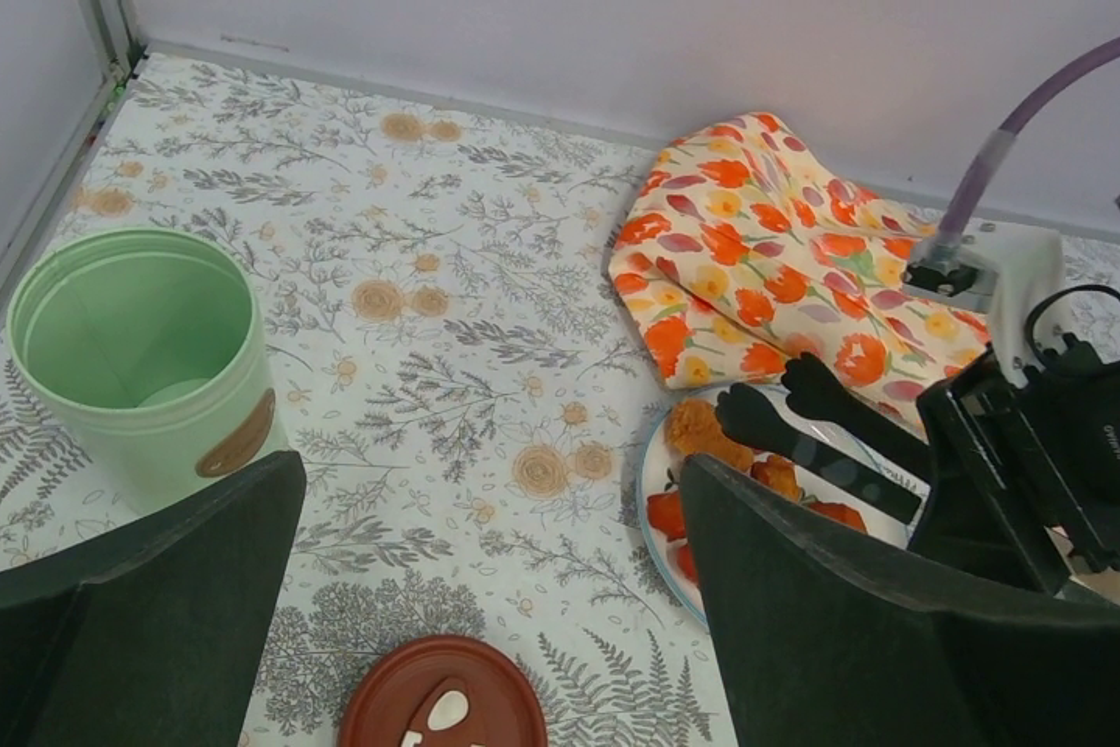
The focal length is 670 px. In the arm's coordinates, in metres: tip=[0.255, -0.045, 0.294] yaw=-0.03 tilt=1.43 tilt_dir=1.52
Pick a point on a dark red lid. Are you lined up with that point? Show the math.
Dark red lid: pixel (442, 660)
Spot straight below the gripper: (415, 662)
Error right in the picture ≈ 0.015 m
Error up in the picture ≈ 0.002 m
Picture right, in the arm's axes = (cos(yaw), sin(yaw)) = (cos(-0.03), sin(-0.03)) = (1.000, -0.030)
Picture up, in the arm's axes = (-sin(yaw), cos(yaw)) = (0.030, 1.000)
Move = error right * picture right + error up * picture up = 0.015 * (1.000, -0.030) + 0.002 * (0.030, 1.000) = (0.015, 0.002) m
Target = tip + move = (0.255, -0.045) + (0.015, 0.002) = (0.270, -0.043) m
Distance to move = sqrt(0.015^2 + 0.002^2) = 0.015 m
Lined up (within 0.02 m)? 0.015 < 0.02, so yes
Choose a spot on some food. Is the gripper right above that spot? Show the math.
Food: pixel (694, 434)
Spot straight below the gripper: (415, 662)
Error right in the picture ≈ 0.184 m
Error up in the picture ≈ 0.154 m
Picture right, in the arm's axes = (cos(yaw), sin(yaw)) = (cos(-0.03), sin(-0.03)) = (1.000, -0.030)
Picture up, in the arm's axes = (-sin(yaw), cos(yaw)) = (0.030, 1.000)
Move = error right * picture right + error up * picture up = 0.184 * (1.000, -0.030) + 0.154 * (0.030, 1.000) = (0.189, 0.148) m
Target = tip + move = (0.255, -0.045) + (0.189, 0.148) = (0.444, 0.103) m
Distance to move = sqrt(0.189^2 + 0.148^2) = 0.240 m
Lined up (within 0.02 m)? 0.240 >= 0.02, so no
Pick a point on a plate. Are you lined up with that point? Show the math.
Plate: pixel (661, 462)
Spot straight below the gripper: (415, 662)
Error right in the picture ≈ 0.166 m
Error up in the picture ≈ 0.140 m
Picture right, in the arm's axes = (cos(yaw), sin(yaw)) = (cos(-0.03), sin(-0.03)) = (1.000, -0.030)
Picture up, in the arm's axes = (-sin(yaw), cos(yaw)) = (0.030, 1.000)
Move = error right * picture right + error up * picture up = 0.166 * (1.000, -0.030) + 0.140 * (0.030, 1.000) = (0.170, 0.135) m
Target = tip + move = (0.255, -0.045) + (0.170, 0.135) = (0.425, 0.090) m
Distance to move = sqrt(0.170^2 + 0.135^2) = 0.217 m
Lined up (within 0.02 m)? 0.217 >= 0.02, so no
